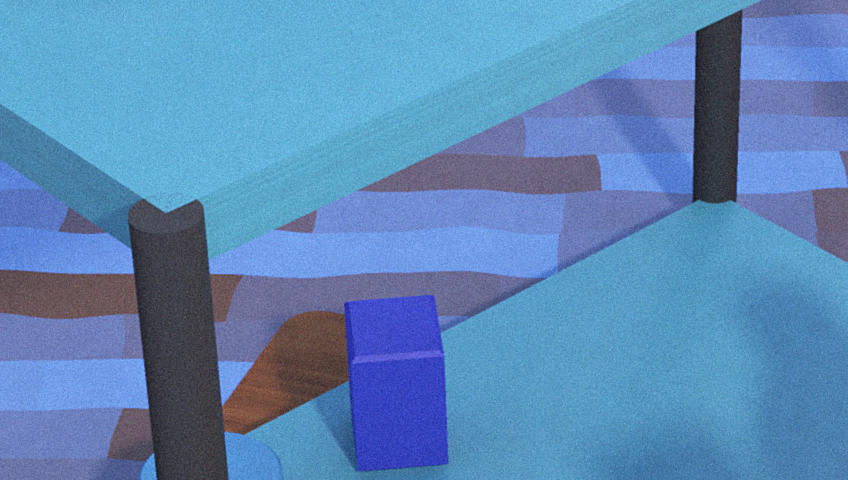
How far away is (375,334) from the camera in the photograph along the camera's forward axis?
844 mm

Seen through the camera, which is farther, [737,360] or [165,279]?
[737,360]

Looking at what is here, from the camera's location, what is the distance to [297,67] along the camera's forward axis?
62.3cm

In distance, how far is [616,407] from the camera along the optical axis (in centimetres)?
88.2

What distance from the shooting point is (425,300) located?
0.859 metres

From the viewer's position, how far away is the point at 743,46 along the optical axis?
3.639ft

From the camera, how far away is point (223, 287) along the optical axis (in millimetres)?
977

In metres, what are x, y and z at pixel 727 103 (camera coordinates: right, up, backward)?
(0.105, 0.047, -0.960)

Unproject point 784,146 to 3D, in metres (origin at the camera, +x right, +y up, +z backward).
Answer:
(0.135, 0.035, -1.044)

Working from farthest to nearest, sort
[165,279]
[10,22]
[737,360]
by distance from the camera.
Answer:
[737,360] > [10,22] > [165,279]

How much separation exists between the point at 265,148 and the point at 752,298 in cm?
36.8

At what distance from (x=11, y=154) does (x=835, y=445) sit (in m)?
0.337

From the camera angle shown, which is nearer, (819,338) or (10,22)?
(10,22)

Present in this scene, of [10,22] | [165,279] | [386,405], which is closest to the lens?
[165,279]

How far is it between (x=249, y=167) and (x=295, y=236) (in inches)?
16.38

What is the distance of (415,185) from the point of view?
1.029m

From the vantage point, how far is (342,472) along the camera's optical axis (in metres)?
0.858

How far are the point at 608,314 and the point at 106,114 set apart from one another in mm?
347

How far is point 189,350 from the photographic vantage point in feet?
1.913

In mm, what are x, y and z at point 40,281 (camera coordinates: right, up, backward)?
(-136, -15, -984)

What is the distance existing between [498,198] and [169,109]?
419 millimetres
